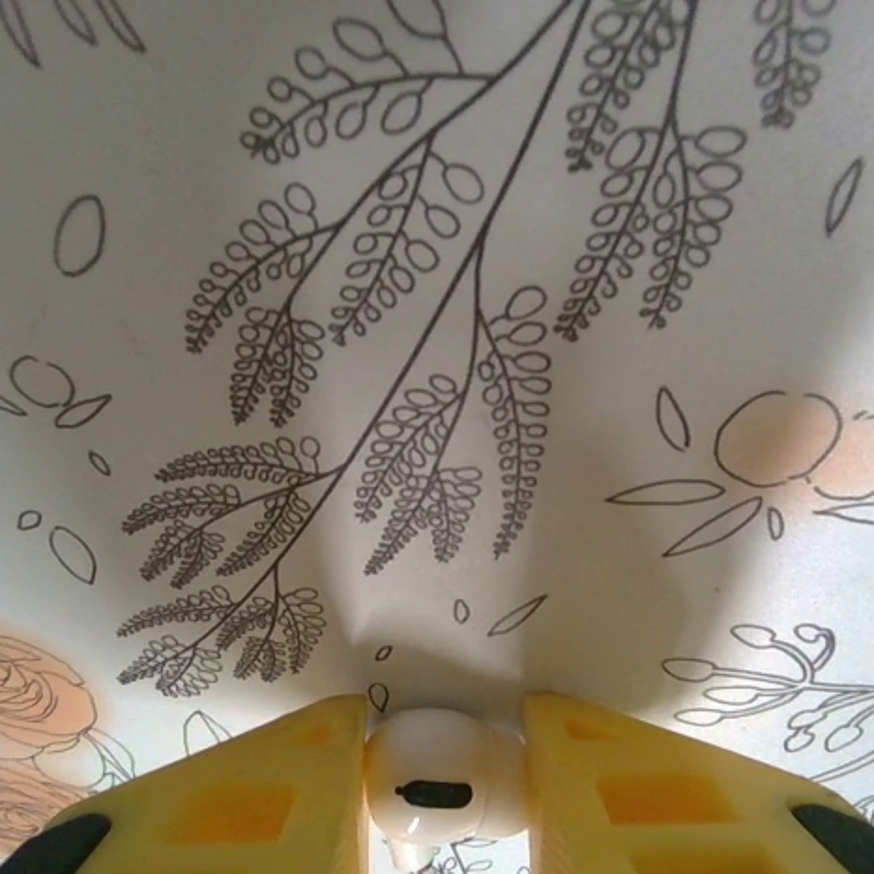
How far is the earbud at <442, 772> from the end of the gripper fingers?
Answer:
9 millimeters
